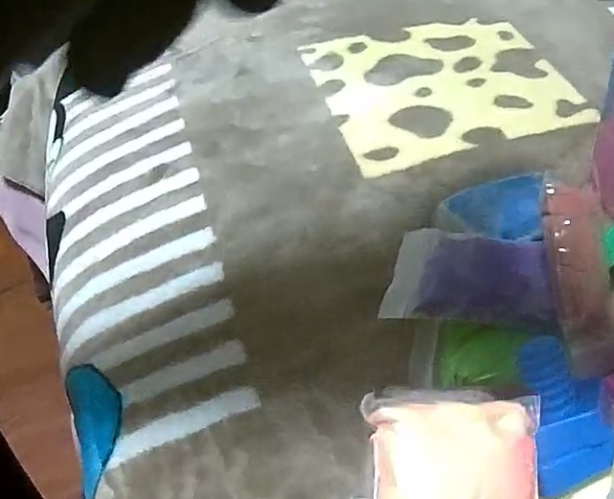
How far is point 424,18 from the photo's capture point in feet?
1.50

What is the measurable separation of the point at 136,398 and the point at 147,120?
19.1 cm

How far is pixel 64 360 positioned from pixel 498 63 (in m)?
0.29

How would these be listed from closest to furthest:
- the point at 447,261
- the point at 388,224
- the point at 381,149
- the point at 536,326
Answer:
the point at 536,326 < the point at 447,261 < the point at 388,224 < the point at 381,149

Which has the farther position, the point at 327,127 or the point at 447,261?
the point at 327,127

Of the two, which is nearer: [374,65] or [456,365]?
[456,365]

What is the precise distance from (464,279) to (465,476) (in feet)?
0.49

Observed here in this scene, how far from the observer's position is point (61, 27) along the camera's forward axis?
0.444 ft

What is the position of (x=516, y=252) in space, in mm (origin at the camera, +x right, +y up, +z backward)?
(81, 0, -270)

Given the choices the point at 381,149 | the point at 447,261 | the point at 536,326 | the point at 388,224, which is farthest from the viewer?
the point at 381,149

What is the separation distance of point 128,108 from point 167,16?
0.30 m

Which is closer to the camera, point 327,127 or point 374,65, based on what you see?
point 327,127

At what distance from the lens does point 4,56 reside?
13.4 centimetres

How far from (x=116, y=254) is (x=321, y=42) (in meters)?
0.19

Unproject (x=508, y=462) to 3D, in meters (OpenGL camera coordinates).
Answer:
(0.036, -0.039, -0.123)

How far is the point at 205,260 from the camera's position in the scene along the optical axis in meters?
0.33

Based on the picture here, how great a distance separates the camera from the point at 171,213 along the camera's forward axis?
1.162 feet

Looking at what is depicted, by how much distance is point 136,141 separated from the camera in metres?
0.40

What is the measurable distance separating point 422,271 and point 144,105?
23.1cm

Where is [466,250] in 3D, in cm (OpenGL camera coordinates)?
(6.3, 0.0, -27.6)

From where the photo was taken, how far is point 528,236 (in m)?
0.29

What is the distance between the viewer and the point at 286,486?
0.803 ft

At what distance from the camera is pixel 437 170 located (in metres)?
0.34
